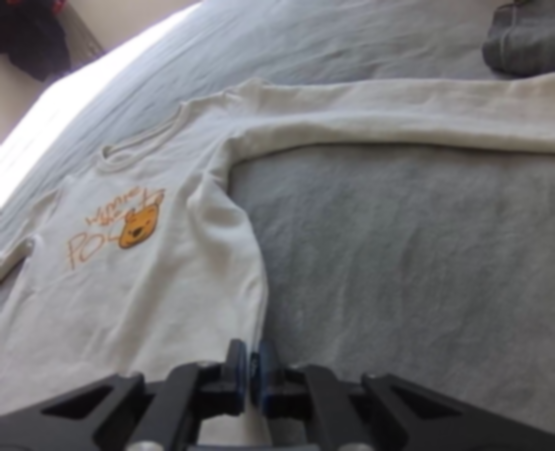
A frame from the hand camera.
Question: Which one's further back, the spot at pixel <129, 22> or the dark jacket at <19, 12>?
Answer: The spot at pixel <129, 22>, by depth.

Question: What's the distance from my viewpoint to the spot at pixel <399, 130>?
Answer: The camera is 26.2 centimetres from the spot at pixel <399, 130>.

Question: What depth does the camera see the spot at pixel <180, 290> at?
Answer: Close to 24.3 centimetres.

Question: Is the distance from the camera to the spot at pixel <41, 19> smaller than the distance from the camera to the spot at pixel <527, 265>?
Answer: no

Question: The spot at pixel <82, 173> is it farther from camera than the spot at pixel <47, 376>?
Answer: yes

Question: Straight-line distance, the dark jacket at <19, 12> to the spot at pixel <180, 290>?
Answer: Approximately 264.8 centimetres.

